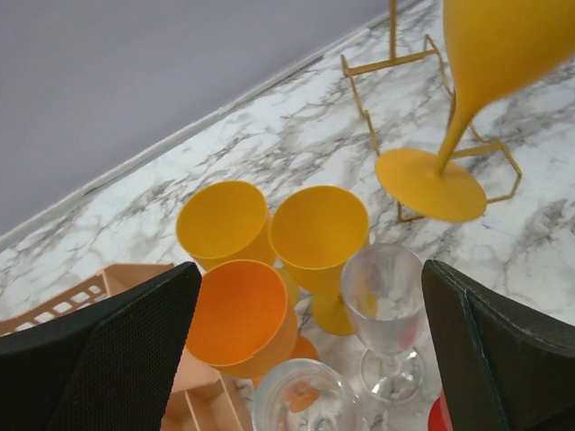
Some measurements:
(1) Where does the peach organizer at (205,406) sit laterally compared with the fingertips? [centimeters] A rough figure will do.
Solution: left by 12 centimeters
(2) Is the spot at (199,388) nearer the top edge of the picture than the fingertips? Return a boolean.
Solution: false
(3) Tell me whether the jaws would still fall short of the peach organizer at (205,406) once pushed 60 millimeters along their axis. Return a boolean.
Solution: false
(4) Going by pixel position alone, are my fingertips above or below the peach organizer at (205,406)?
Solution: above
